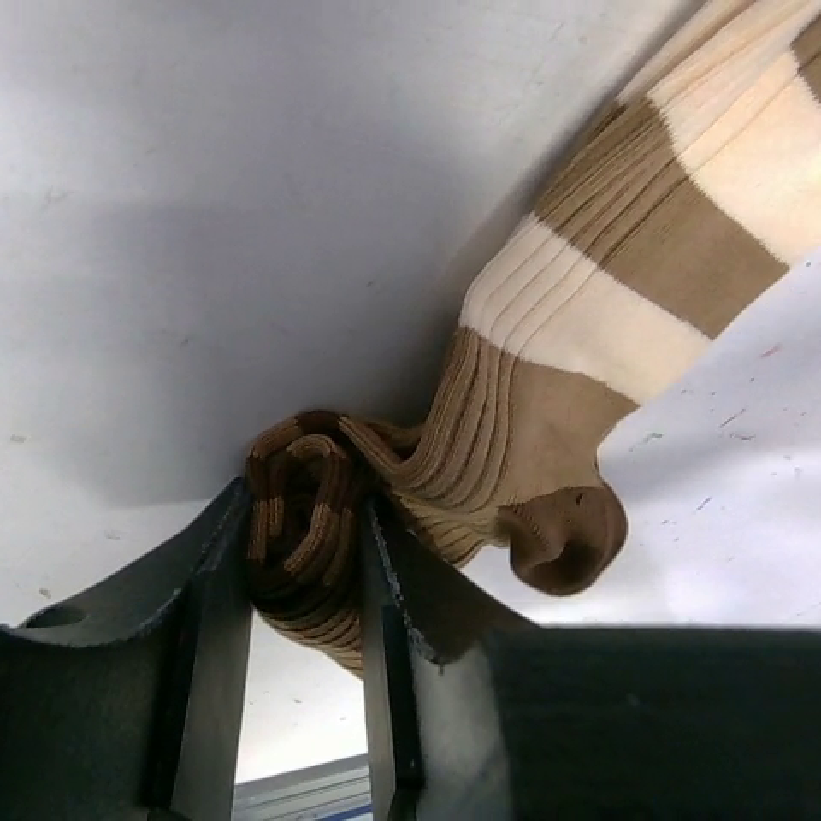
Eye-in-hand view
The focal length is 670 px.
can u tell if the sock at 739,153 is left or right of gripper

Right.

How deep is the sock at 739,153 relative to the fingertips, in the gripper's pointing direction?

3.3 cm.

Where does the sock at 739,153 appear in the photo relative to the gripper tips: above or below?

Above.

